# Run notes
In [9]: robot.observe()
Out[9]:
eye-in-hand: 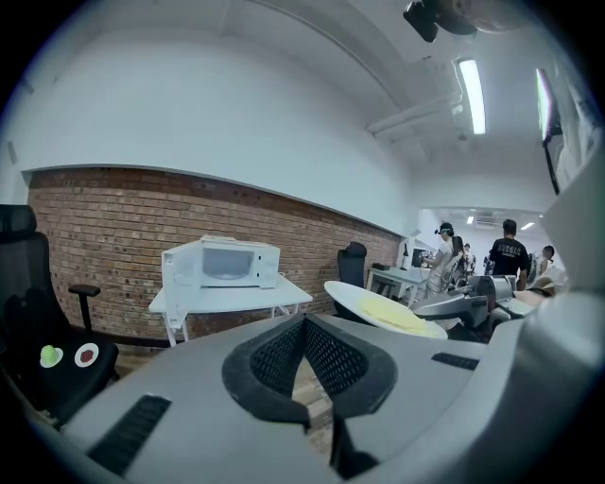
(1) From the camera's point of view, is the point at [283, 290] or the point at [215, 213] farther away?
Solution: the point at [215, 213]
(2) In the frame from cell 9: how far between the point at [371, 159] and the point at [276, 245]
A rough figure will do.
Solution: 69 inches
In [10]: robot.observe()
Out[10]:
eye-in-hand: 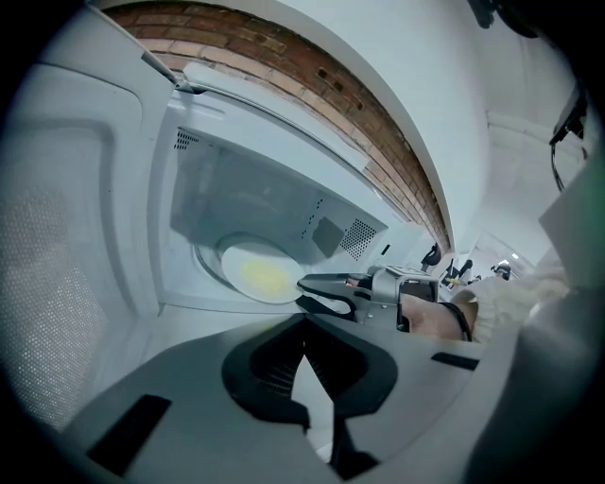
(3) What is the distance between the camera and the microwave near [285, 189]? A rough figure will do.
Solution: 14 inches
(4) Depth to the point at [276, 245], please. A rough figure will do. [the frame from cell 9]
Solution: 51 inches
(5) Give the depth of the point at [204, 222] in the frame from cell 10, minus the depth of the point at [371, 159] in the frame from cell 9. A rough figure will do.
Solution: -57 inches
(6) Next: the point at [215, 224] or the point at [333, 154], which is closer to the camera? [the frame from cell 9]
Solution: the point at [215, 224]
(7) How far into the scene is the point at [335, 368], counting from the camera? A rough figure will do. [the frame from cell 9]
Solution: 3 inches
